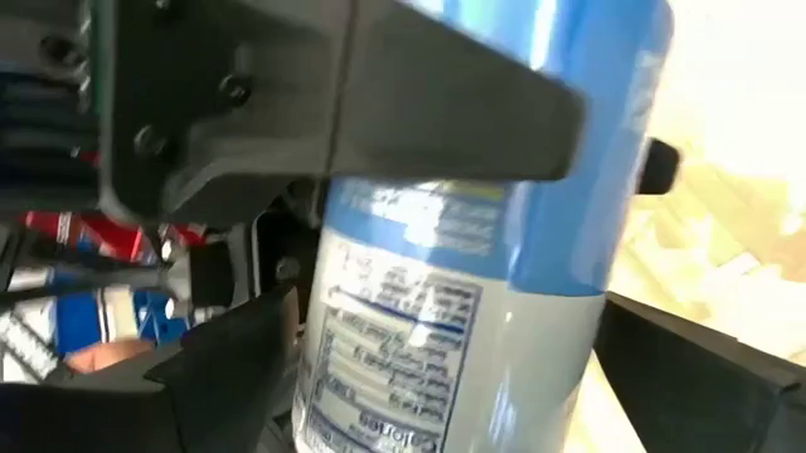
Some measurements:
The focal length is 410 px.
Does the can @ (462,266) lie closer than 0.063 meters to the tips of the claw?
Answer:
yep
